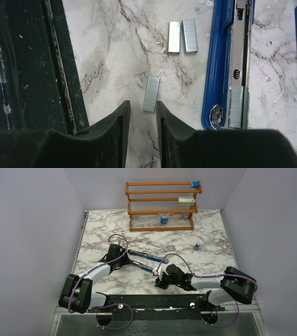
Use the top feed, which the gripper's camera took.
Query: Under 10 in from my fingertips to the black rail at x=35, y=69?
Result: yes
